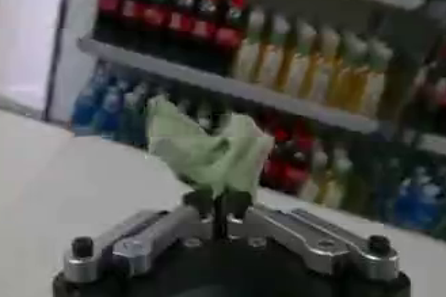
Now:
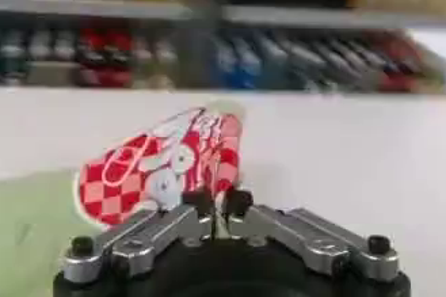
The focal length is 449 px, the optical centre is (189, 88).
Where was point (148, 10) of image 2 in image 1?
[338, 117]
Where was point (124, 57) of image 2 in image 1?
[300, 154]
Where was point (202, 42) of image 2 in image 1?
[386, 162]
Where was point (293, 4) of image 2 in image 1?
out of view
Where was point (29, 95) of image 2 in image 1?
[286, 203]
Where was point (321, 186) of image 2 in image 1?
out of view
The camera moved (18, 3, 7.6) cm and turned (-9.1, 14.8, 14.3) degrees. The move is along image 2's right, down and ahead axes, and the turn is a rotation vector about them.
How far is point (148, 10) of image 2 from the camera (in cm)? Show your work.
Match in image 1: (338, 117)
Lens distortion: small
With the camera's turn undone = (338, 117) rotated by (9.1, -14.8, -14.3) degrees = (212, 24)
Disparity in x = 212 − 148 = 64 px
Pixels from centre = 212 − 189 = 23 px
Depth = (focal length × move right − pixels from centre × move ahead) ÷ disparity = (449 × 18 − 23 × 7.6) ÷ 64 = (8082 − 174.8) ÷ 64 = 7907.2 ÷ 64 = 123.5 cm
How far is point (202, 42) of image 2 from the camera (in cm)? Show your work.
Match in image 1: (386, 162)
Lens distortion: small
With the camera's turn undone = (386, 162) rotated by (9.1, -14.8, -14.3) degrees = (262, 55)
Disparity in x = 262 − 202 = 60 px
Pixels from centre = 262 − 189 = 73 px
Depth = (focal length × move right − pixels from centre × move ahead) ÷ disparity = (449 × 18 − 73 × 7.6) ÷ 60 = (8082 − 554.8) ÷ 60 = 7527.2 ÷ 60 = 125.5 cm
